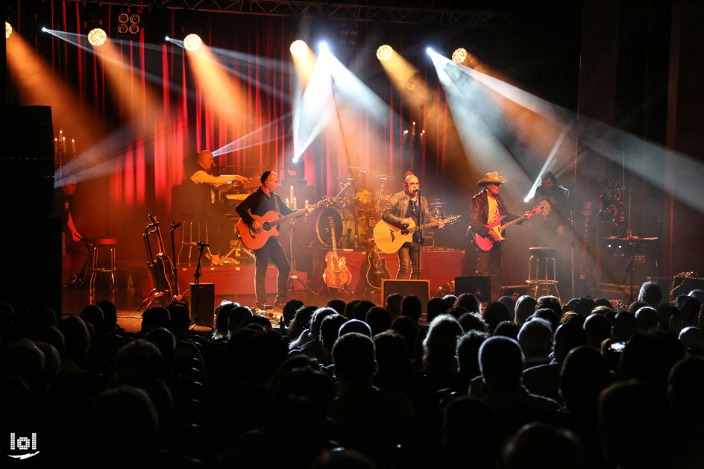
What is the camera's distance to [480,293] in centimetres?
806

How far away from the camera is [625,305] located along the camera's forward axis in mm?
8820

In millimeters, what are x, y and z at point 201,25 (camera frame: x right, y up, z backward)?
(-2972, 4130, -12062)

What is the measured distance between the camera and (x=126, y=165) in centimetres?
1362

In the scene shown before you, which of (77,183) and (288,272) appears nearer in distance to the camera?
(288,272)

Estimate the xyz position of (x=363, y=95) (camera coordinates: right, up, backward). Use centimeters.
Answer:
(29, 347, -1519)

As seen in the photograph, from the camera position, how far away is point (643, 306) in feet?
18.0

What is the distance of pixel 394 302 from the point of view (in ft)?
20.2

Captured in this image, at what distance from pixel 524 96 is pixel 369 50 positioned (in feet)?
12.7

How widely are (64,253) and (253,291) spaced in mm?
4018

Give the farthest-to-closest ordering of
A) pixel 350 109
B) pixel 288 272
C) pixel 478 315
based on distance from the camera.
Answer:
pixel 350 109, pixel 288 272, pixel 478 315

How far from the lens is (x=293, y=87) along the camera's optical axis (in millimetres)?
14625

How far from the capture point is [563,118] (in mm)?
12547

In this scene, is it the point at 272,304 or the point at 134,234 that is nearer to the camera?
the point at 272,304

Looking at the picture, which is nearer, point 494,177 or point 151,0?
point 494,177

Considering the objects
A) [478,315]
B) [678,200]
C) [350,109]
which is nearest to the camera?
[478,315]

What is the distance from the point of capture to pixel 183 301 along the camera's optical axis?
788cm

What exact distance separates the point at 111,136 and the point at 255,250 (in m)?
6.71

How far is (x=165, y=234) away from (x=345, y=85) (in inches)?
221

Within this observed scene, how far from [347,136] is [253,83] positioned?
2.61m

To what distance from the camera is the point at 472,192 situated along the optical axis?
14.5 m

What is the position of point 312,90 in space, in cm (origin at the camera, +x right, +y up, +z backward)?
(-95, 348, -1476)

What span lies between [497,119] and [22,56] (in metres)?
10.4
